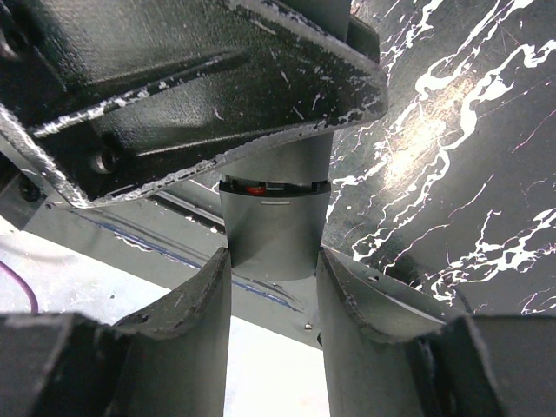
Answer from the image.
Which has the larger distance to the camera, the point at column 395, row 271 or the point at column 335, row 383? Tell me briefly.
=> My answer is the point at column 395, row 271.
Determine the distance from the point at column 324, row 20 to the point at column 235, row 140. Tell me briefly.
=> Around 3.4 centimeters, point to point.
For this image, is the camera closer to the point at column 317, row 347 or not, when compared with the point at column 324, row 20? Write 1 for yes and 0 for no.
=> 0
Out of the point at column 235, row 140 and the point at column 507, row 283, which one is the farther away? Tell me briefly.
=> The point at column 507, row 283 is the farther one.
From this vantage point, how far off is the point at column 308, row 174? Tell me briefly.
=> Its depth is about 10.7 centimeters.
